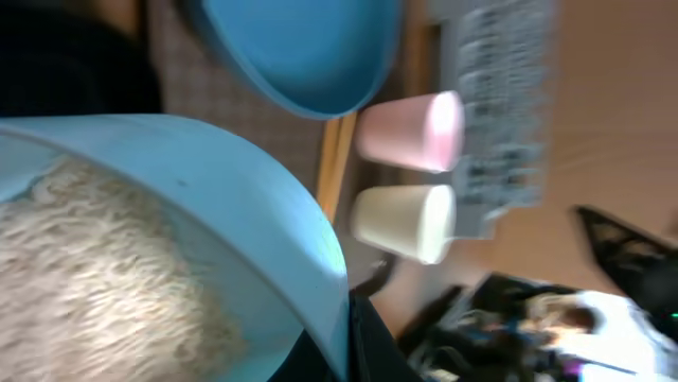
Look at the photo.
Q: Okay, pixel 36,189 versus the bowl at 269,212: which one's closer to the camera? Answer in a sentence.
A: The bowl at 269,212 is closer to the camera.
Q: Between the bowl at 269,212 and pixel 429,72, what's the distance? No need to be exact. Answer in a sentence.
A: I get 47 centimetres.
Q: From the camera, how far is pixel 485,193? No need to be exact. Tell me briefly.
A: About 45 centimetres from the camera.
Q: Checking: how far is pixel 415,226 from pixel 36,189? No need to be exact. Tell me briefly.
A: About 26 centimetres, straight-line.
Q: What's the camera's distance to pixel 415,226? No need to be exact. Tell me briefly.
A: About 31 centimetres from the camera.
